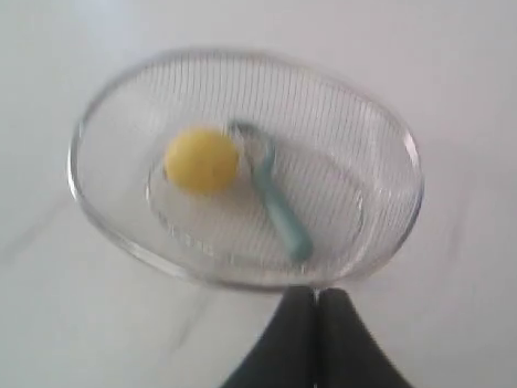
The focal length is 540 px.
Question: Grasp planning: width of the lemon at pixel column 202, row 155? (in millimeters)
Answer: 65 mm

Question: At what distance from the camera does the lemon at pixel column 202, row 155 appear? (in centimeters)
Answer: 47.5 cm

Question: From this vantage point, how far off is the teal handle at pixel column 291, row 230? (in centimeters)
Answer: 48.2 cm

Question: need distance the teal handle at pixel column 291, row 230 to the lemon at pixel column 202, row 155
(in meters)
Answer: 0.102 m

